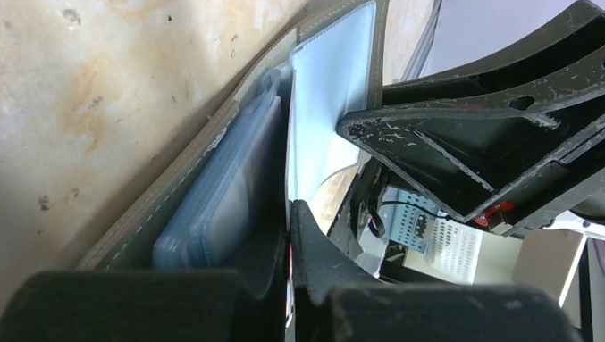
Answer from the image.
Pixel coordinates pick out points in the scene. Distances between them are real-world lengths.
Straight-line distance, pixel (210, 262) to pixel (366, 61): 13 centimetres.
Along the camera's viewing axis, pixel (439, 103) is 18 centimetres out.
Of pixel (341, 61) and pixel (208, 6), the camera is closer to pixel (208, 6).
